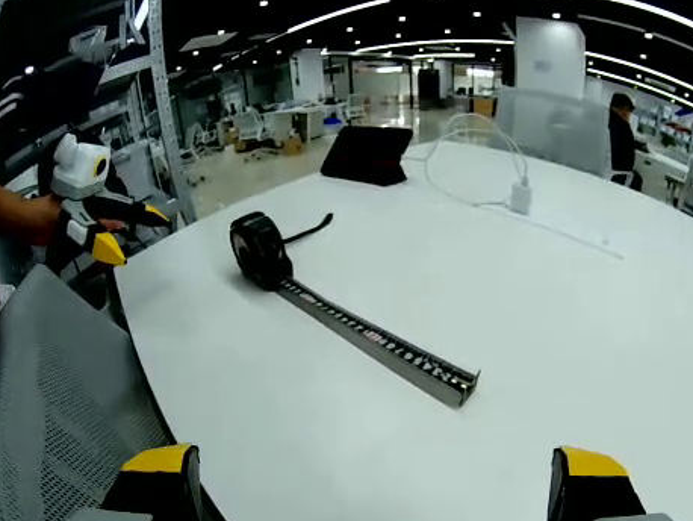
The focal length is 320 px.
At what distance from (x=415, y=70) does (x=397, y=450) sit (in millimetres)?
6474

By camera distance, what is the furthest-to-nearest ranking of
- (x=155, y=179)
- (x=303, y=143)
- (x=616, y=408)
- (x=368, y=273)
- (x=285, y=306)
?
(x=303, y=143) → (x=155, y=179) → (x=368, y=273) → (x=285, y=306) → (x=616, y=408)

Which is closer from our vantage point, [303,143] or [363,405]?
[363,405]

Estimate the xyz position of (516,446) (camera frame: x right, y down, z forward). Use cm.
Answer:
(12.2, 13.3, 17.9)

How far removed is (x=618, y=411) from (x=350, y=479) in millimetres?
232

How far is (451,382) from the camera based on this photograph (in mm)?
226

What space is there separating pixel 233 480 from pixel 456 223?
0.465 meters

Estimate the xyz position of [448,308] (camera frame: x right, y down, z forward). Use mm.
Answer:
(107, 49, 321)

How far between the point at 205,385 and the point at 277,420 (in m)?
0.087

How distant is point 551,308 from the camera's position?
0.984 ft

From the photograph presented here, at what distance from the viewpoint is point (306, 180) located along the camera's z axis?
779 millimetres

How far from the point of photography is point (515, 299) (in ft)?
1.055

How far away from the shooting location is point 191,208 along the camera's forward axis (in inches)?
41.17

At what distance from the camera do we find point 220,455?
0.200m

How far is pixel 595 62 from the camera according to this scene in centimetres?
356.5

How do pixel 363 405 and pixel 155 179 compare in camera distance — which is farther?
pixel 155 179

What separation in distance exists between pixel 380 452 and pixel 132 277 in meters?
0.501

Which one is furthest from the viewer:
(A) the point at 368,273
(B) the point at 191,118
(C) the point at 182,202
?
(B) the point at 191,118

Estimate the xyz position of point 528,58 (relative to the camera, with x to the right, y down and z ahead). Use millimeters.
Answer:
(2700, -3265, 3657)

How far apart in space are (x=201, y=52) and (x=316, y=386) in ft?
21.521

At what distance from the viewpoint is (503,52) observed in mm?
4445

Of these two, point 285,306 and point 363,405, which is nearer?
point 363,405

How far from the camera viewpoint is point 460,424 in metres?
0.205
